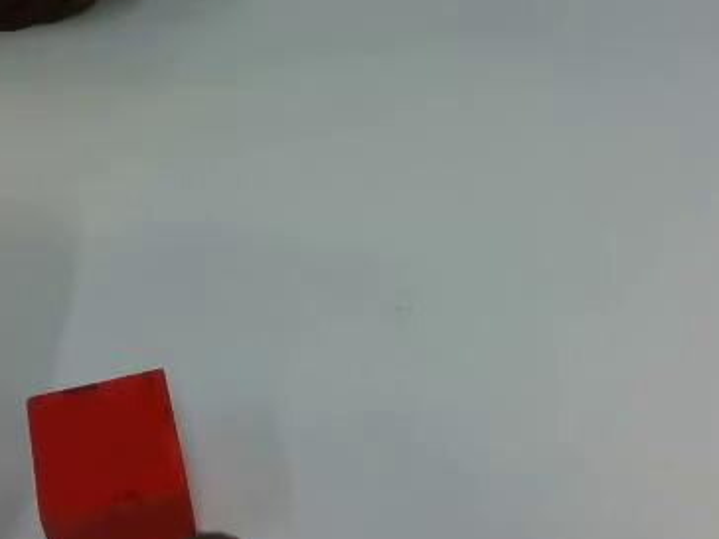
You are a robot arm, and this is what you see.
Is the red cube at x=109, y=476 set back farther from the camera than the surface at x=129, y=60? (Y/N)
N.
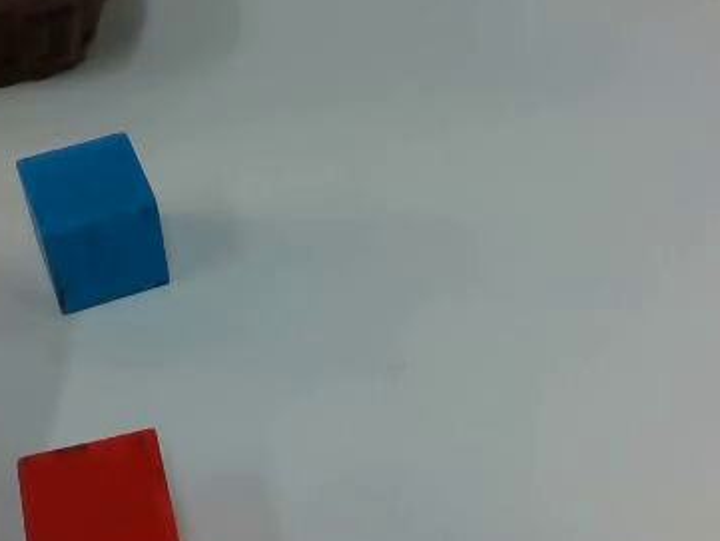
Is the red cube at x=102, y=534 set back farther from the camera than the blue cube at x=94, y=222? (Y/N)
N.
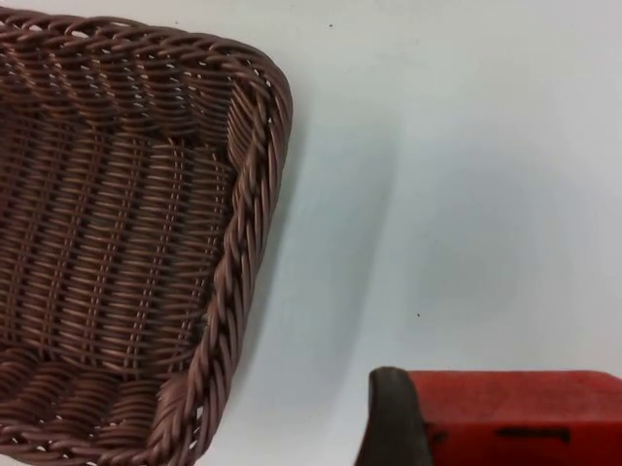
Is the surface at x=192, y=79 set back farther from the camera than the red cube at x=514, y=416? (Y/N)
Y.
